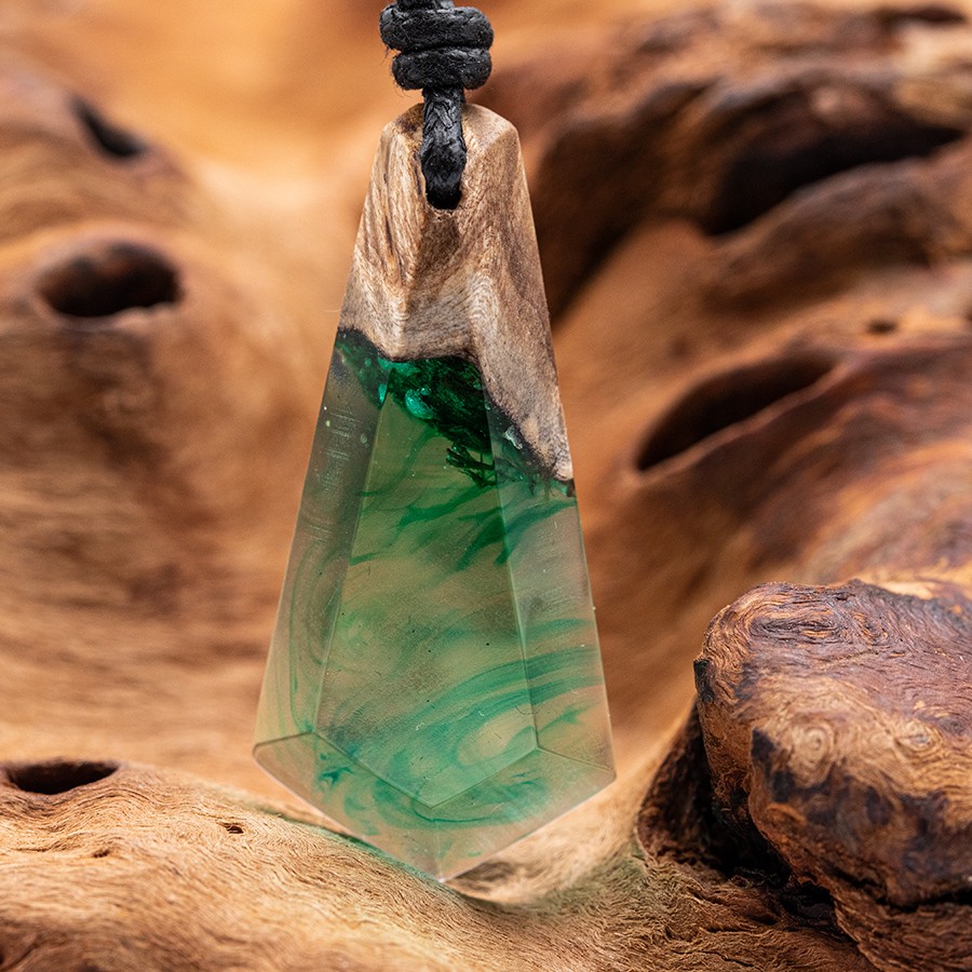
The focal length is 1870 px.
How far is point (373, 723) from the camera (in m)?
0.11
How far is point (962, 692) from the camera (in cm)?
10.2
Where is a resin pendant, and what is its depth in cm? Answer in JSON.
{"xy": [439, 539], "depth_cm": 10.5}
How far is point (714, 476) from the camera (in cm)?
14.1
